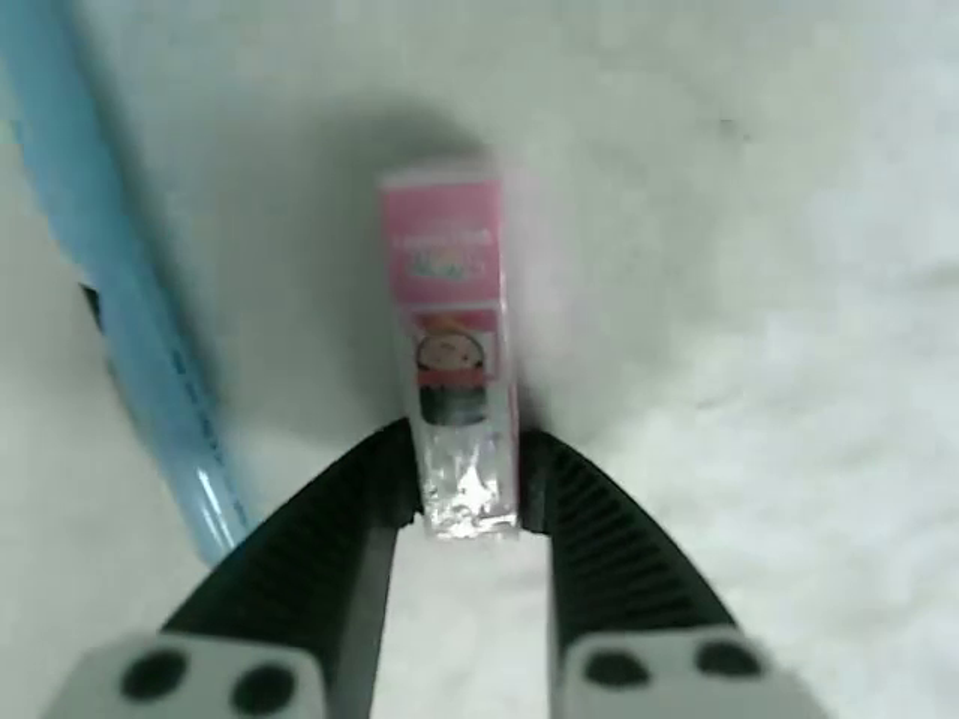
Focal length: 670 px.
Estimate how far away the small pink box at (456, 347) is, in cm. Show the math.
Real span ~ 1.7 cm
Opposite edges: (401, 352), (510, 344)
Span in pixels = sqrt((510 - 401)**2 + (352 - 344)**2) = 109 px
Distance = focal length * real span / span in pixels = 670 * 1.7 / 109 = 10.4 cm
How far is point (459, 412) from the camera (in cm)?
11.3
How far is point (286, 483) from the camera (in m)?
0.140
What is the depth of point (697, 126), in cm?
10.6
